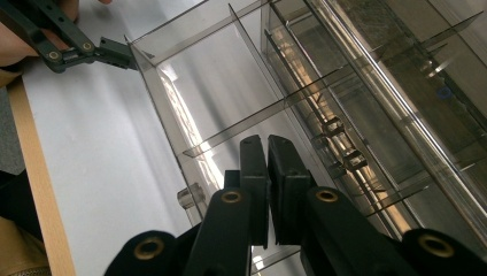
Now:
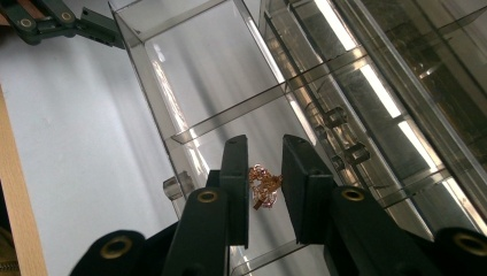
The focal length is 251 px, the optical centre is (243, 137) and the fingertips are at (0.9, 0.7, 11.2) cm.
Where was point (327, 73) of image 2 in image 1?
[325, 85]
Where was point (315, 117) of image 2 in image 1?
[317, 125]
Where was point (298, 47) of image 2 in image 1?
[297, 60]
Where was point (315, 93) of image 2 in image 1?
[315, 104]
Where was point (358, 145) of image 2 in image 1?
[357, 152]
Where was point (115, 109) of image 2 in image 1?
[131, 125]
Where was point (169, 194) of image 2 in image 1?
[183, 204]
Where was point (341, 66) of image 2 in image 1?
[339, 78]
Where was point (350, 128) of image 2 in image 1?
[349, 136]
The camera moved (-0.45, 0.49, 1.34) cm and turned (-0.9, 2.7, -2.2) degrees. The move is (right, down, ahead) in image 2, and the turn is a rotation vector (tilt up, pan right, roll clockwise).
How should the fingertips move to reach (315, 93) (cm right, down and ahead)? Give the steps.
Match in image 1: (315, 104)
Lens distortion: small
With the camera's turn undone = (315, 104) rotated by (0.9, -2.7, 2.2) degrees = (304, 103)
Parallax in x = 304 - 315 = -11 px
Pixels from centre = 304 - 243 = 61 px
Depth = (focal length * move right - pixels from centre * move ahead) / parallax = (251 * (-0.45) - 61 * 1.34) / (-11) = (-112.95 - 81.74) / (-11) = -194.69 / (-11) = 17.7 cm
Right of the camera = (x - centre x) * depth / focal length = (315 - 243) * 17.7 / 251 = 5.1 cm
Down from the camera = (y - centre y) * depth / focal length = (93 - 137) * 17.7 / 251 = -3.1 cm
From the fingertips = (right, down, depth) - fingertips = (5.1, -3.1, 17.7) - (0.9, 0.7, 11.2) = (4.2, -3.8, 6.5) cm
Between the fingers? no
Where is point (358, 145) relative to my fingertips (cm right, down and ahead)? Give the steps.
Match in image 1: (357, 152)
Lens distortion: small
With the camera's turn undone = (357, 152) rotated by (0.9, -2.7, 2.2) degrees = (342, 152)
Parallax in x = 342 - 358 = -16 px
Pixels from centre = 342 - 243 = 99 px
Depth = (focal length * move right - pixels from centre * move ahead) / parallax = (251 * (-0.45) - 99 * 1.34) / (-16) = (-112.95 - 132.66) / (-16) = -245.61 / (-16) = 15.4 cm
Right of the camera = (x - centre x) * depth / focal length = (358 - 243) * 15.4 / 251 = 7.1 cm
Down from the camera = (y - centre y) * depth / focal length = (145 - 137) * 15.4 / 251 = 0.5 cm
From the fingertips = (right, down, depth) - fingertips = (7.1, 0.5, 15.4) - (0.9, 0.7, 11.2) = (6.2, -0.2, 4.2) cm
Between the fingers? no
